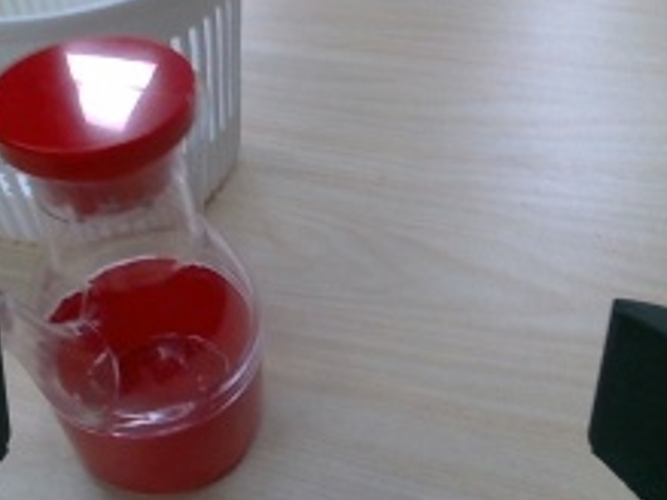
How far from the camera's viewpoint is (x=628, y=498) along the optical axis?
19.9 centimetres

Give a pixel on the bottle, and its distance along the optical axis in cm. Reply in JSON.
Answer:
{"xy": [138, 309], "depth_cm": 14.3}

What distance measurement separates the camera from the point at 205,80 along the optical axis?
0.237 m

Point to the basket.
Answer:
(28,35)

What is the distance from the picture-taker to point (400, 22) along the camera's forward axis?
0.405 meters

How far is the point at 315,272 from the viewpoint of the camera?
0.256m

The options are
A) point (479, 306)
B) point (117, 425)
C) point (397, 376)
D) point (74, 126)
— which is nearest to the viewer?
point (74, 126)

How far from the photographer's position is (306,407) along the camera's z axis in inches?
8.37

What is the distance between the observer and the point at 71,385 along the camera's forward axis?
0.497 feet

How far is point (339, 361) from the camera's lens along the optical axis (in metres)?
0.227

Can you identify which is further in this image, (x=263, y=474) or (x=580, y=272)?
(x=580, y=272)

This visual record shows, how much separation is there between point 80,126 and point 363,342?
0.452 feet

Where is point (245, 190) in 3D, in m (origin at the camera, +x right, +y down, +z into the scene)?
(-0.039, -0.026, 0.289)

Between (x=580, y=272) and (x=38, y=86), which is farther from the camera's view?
(x=580, y=272)

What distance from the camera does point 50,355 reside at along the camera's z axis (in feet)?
0.484

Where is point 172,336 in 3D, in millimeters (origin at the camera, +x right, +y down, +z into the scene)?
(-38, 20, 150)

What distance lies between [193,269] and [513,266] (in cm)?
15.2

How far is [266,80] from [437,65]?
0.092 meters

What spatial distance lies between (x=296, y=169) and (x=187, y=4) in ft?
0.344
